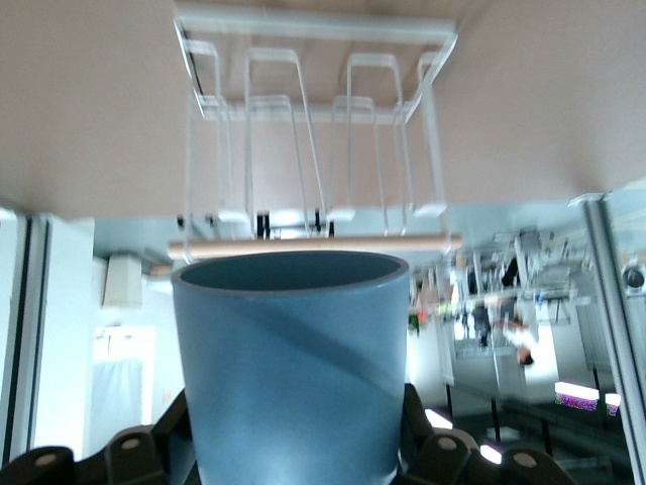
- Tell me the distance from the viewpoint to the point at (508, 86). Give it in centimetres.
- 41.1 centimetres
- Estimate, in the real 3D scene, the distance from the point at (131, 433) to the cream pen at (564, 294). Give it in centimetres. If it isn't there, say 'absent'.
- absent
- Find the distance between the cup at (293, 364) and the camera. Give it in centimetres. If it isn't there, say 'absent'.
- 9.6 centimetres
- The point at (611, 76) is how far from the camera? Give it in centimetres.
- 40.6 centimetres
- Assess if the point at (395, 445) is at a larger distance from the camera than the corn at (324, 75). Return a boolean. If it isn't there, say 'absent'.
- absent
